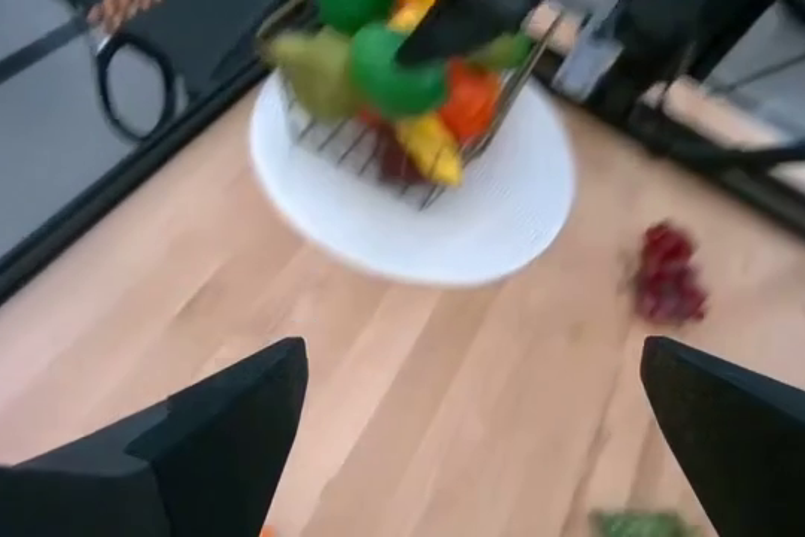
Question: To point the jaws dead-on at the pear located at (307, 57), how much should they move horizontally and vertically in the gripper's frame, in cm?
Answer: Shift 11.9 cm to the left and 8.9 cm up.

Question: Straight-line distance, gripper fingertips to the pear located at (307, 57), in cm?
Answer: Distance is 38.5 cm.

